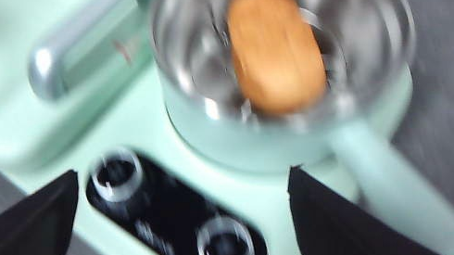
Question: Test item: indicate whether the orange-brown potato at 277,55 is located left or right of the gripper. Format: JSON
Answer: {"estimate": "right"}

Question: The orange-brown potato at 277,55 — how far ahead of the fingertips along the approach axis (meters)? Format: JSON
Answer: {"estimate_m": 0.128}

